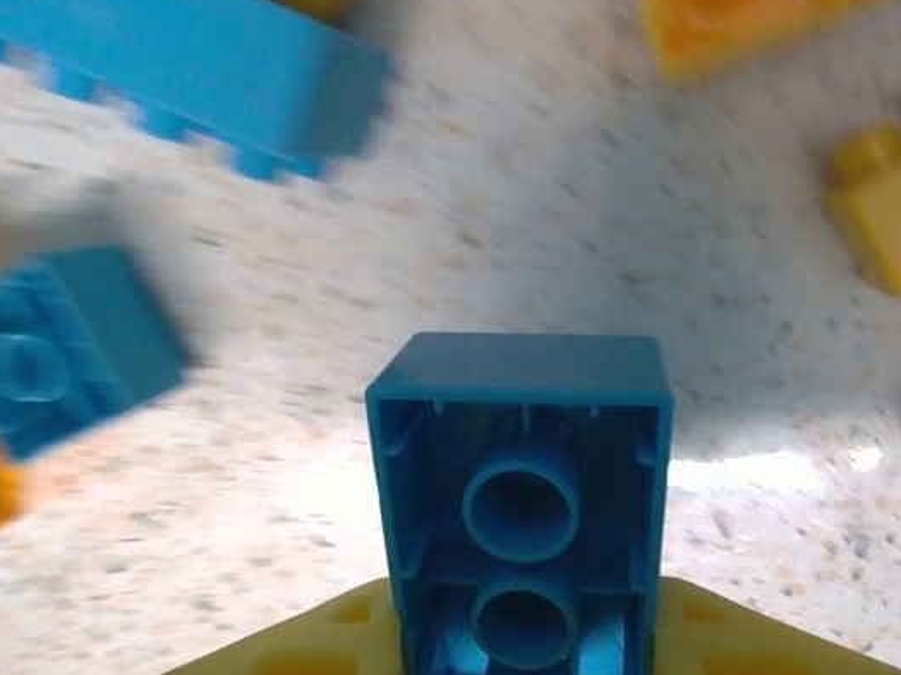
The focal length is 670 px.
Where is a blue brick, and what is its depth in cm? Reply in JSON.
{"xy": [74, 344], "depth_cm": 12.5}
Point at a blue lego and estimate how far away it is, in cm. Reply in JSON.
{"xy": [524, 447], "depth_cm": 7.7}
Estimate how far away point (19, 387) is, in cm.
12.5
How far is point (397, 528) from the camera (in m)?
0.08
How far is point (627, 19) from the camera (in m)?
0.11
